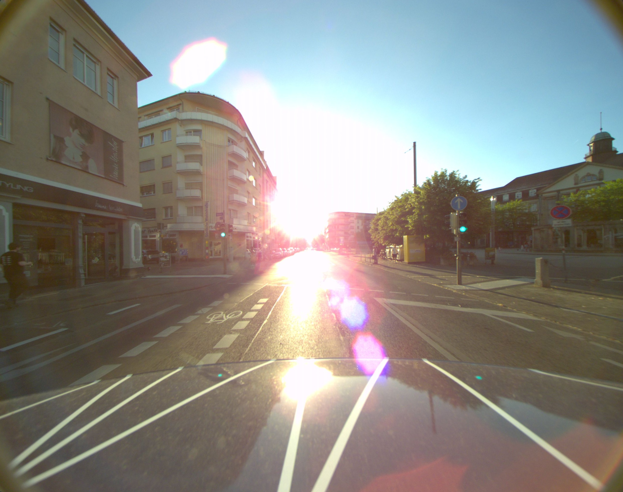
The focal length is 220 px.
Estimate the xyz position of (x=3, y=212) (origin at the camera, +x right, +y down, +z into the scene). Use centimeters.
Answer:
(-916, -108, 648)

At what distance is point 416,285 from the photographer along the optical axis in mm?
10372

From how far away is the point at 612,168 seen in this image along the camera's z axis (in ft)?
189

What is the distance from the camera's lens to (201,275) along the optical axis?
44.9ft

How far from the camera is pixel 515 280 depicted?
1040cm

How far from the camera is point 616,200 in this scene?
36.6 m

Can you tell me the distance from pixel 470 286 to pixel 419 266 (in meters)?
8.51

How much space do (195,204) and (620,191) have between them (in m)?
65.6

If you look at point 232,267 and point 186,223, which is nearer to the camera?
point 232,267

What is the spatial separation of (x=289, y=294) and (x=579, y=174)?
97.8 meters

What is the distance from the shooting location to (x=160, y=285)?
400 inches

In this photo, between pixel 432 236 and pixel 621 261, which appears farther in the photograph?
pixel 621 261

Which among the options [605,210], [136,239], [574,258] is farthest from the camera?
[605,210]

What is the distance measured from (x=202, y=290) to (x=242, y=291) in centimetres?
199

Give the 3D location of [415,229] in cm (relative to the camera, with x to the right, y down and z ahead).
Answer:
(843, -154, 1791)

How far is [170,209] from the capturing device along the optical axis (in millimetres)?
27056

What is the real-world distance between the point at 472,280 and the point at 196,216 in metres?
28.0

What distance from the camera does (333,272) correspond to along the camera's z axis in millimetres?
14807

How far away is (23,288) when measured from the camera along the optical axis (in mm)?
5933

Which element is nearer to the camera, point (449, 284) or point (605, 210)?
point (449, 284)

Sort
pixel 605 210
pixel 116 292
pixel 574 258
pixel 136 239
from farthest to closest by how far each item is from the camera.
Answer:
pixel 605 210 > pixel 574 258 > pixel 136 239 > pixel 116 292

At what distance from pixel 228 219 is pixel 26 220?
754 inches

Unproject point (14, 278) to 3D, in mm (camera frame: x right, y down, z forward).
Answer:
(-7916, 800, 5810)
